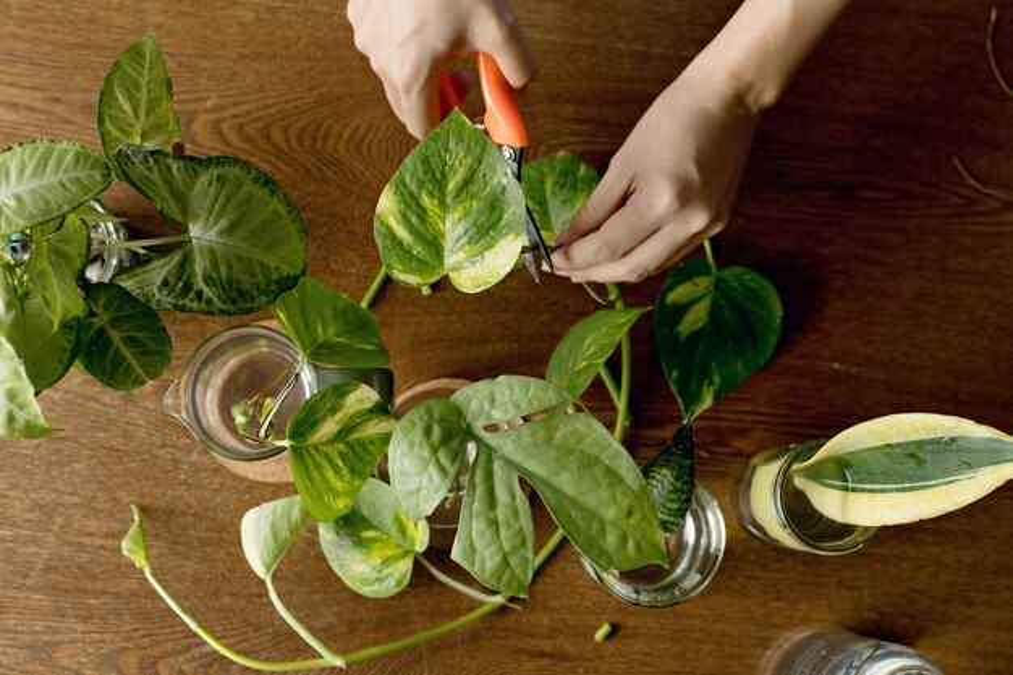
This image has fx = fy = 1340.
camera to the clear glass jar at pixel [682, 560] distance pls Roughly 101.3cm from the viewpoint.
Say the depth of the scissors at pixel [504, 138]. Estimated at 86.9cm.
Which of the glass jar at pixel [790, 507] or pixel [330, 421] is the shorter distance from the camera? Should be pixel [330, 421].
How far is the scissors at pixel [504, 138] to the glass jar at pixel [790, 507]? About 34.4cm.
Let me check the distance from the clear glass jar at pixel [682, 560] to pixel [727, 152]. Estimated: 30.7cm.
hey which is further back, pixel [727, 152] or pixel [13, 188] Pixel [727, 152], it's more distant.
